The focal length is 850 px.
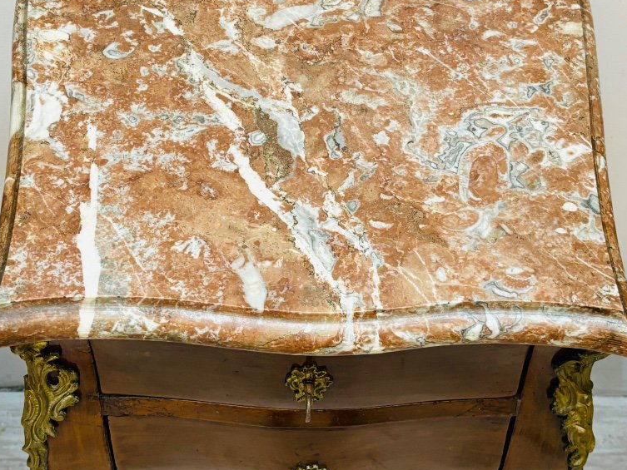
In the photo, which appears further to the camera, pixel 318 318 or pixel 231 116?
pixel 231 116

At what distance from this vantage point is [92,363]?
776 mm

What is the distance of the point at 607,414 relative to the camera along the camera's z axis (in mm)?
1608

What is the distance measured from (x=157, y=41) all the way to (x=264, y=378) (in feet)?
1.18

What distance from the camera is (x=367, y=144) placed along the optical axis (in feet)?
2.63

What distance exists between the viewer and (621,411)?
63.6 inches

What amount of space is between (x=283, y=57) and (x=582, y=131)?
0.99 ft

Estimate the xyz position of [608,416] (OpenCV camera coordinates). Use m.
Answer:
(0.55, 0.34, 1.61)

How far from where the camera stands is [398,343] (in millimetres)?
684

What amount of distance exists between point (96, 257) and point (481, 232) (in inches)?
12.9

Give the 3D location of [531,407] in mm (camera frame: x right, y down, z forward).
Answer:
(210, 166, 834)

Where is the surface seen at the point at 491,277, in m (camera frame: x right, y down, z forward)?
(0.15, 0.03, 0.71)

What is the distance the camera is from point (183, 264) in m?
0.71

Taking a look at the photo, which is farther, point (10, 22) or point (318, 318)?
point (10, 22)

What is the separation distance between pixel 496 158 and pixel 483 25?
19cm

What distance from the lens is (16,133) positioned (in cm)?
78

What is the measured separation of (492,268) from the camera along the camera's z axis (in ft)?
2.34

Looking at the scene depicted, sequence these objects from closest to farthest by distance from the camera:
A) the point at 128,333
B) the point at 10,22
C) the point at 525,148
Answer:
the point at 128,333 < the point at 525,148 < the point at 10,22

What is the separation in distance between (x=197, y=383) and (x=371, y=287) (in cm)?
21

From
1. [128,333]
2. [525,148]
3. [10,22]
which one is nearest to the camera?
[128,333]

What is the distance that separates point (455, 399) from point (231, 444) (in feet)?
0.76

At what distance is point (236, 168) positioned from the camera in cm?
78
